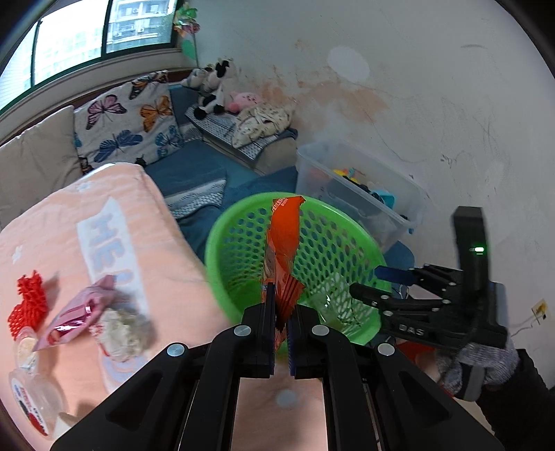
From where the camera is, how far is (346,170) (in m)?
0.764

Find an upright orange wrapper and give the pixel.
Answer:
(283, 250)

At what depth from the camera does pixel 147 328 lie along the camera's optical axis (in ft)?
0.615

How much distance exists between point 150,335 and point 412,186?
889mm

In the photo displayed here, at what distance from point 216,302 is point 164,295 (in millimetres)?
63

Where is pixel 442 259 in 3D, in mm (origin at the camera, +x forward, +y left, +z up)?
(728, -728, -101)

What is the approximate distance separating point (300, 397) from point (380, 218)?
1.734ft

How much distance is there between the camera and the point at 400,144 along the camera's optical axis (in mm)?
663

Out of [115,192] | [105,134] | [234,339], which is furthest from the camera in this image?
[105,134]

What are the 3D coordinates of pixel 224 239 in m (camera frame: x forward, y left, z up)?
(0.292, 0.072, -0.004)

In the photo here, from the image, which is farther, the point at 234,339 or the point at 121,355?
the point at 121,355

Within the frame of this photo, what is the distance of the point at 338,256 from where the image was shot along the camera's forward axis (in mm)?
401

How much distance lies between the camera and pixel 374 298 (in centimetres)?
18.7

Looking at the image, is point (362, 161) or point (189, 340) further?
point (362, 161)

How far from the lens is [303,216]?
0.391 m

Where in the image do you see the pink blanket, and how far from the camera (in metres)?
(168,272), 0.238 metres

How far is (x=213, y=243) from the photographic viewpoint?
0.261m

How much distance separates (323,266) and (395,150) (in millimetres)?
597

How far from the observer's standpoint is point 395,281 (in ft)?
0.759
